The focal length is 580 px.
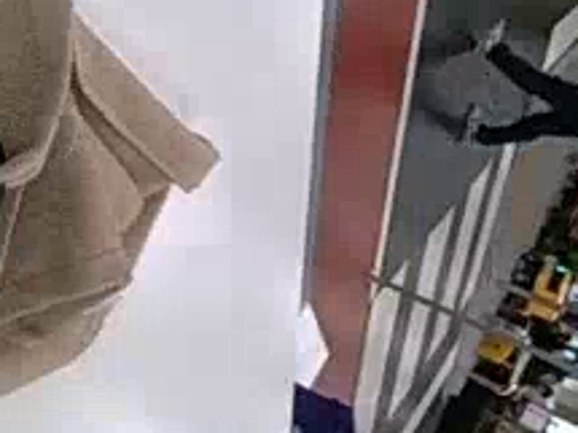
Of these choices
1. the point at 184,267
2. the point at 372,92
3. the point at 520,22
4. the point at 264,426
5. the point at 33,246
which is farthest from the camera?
the point at 520,22

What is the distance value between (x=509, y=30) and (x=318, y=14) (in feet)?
15.128

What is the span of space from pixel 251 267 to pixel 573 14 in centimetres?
732.9

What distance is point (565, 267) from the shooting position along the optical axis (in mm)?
9876

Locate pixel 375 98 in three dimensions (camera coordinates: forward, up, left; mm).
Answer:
(2871, 574, -401)

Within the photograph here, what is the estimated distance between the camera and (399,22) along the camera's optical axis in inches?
110.26

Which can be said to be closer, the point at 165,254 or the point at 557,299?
the point at 165,254

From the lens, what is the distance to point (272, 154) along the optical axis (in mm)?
552

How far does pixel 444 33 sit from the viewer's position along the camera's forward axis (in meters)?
3.421

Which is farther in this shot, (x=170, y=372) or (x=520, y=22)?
(x=520, y=22)

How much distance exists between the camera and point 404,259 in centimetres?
436.4

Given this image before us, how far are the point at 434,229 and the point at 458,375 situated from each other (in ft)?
14.680

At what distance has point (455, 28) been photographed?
11.605 ft

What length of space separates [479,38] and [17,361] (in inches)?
164.46

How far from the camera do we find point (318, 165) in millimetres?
2600

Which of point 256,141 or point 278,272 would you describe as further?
point 278,272

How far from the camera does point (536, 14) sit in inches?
205.53

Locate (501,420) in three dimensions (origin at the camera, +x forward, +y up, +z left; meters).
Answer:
(9.213, -2.953, -3.017)

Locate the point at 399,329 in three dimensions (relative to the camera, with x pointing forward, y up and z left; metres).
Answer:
(4.970, -0.905, -0.860)

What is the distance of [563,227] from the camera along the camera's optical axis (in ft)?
35.153

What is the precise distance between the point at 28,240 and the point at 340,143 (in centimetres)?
245.7

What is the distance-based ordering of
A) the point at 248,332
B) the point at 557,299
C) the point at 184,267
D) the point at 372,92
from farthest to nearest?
the point at 557,299, the point at 372,92, the point at 248,332, the point at 184,267

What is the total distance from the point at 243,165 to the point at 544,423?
10586 millimetres
